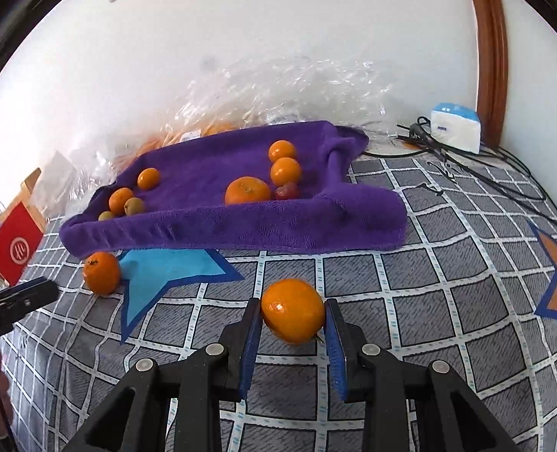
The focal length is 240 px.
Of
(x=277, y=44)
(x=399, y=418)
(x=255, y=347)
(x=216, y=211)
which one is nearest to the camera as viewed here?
(x=399, y=418)

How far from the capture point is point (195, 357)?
0.223ft

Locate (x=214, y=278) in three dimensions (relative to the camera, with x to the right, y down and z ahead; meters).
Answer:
(-0.049, 0.039, 0.171)

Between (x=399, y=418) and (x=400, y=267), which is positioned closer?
(x=399, y=418)

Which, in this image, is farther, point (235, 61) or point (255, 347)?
point (235, 61)

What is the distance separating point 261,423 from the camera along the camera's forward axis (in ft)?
0.284

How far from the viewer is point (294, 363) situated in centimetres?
11.1

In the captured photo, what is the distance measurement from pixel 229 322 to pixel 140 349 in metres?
0.072

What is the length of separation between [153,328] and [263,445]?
0.362ft

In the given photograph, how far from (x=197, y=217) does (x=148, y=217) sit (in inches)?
2.11

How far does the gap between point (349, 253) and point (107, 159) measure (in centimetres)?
47.4

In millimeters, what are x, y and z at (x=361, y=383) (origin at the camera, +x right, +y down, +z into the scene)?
(26, 50, 59)

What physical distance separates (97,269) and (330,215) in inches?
7.96

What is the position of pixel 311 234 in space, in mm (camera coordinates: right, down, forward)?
(23, 6, 167)

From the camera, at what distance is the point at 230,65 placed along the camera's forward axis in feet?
1.299

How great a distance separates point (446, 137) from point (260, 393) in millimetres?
408

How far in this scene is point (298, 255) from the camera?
0.173m

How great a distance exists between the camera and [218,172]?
0.988 feet

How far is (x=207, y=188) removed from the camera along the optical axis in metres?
0.272

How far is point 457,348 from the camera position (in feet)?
0.295

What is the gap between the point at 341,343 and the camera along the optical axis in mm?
76

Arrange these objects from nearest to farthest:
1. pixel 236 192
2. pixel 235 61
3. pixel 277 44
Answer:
pixel 236 192 → pixel 277 44 → pixel 235 61

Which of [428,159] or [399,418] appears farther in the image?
[428,159]
